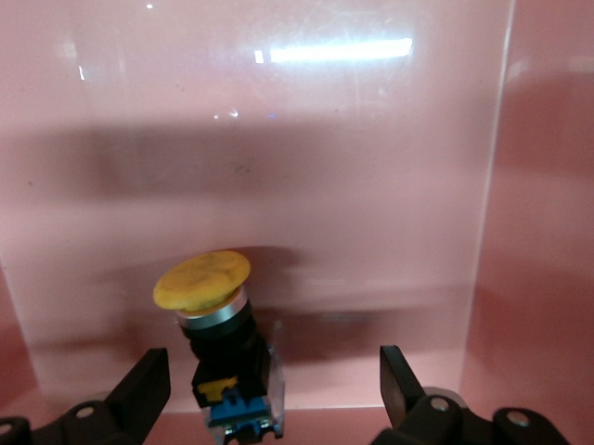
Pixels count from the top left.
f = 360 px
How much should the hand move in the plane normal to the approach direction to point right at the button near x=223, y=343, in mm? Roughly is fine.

19 left, 15 up

